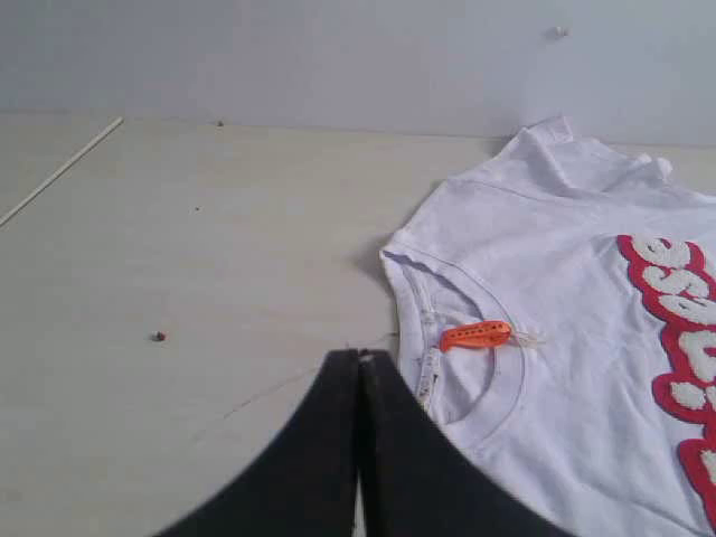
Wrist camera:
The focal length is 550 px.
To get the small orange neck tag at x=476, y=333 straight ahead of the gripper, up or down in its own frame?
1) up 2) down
2
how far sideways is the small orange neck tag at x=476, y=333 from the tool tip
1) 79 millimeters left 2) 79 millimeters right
2
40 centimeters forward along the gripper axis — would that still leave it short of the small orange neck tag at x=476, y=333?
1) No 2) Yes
1
